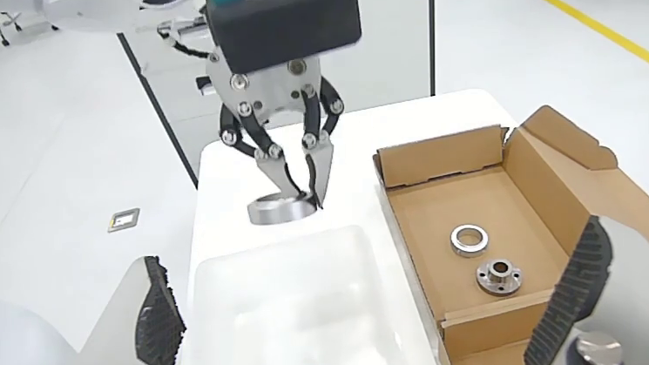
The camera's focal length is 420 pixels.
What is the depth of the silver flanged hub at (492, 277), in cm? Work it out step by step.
Physical size: about 5.7 cm
Edge pixels: (476, 277), (522, 277)
Size in pixels = 522 - 476 = 46 px
Distance = focal length * physical size / size in pixels = 420 * 5.7 / 46 = 52.0 cm
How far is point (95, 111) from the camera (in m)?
2.526
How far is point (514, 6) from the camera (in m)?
2.944
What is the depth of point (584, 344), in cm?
7.7
